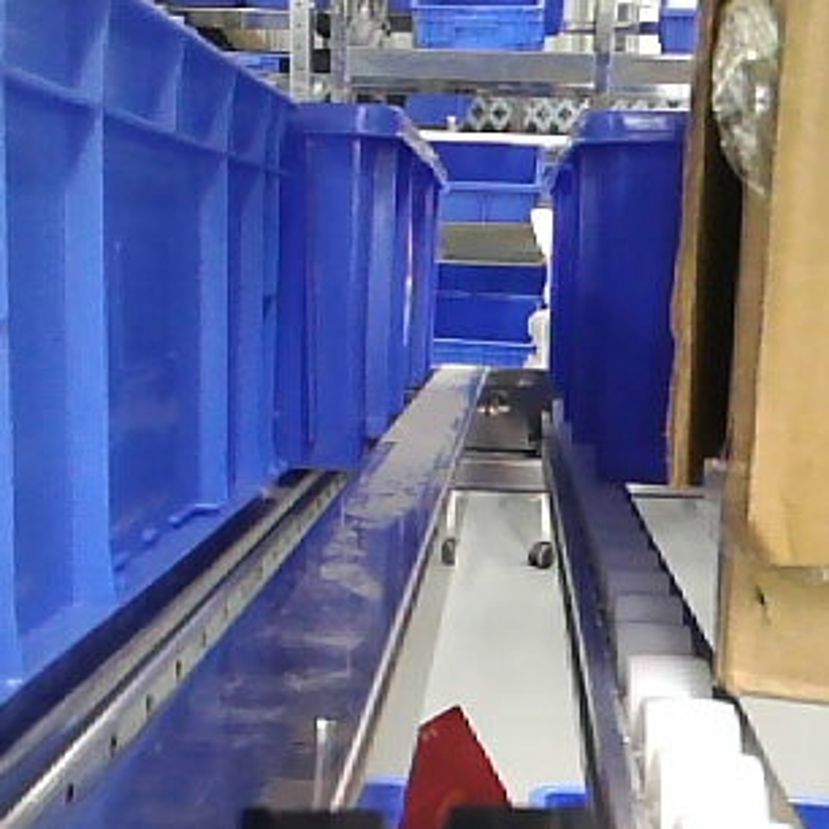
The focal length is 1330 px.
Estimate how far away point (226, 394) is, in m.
0.495
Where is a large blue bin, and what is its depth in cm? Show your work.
Location: (619, 172)
Edges: (601, 471), (622, 112)
Apparent span = √((622 - 601)² + (471 - 112)²) = 360 px
Physical span ≈ 16.8 cm
Distance from the camera = focal length × physical span / apparent span = 1330 × 16.8 / 360 = 62.1 cm
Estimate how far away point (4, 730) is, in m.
0.311
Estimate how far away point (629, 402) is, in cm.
64.1
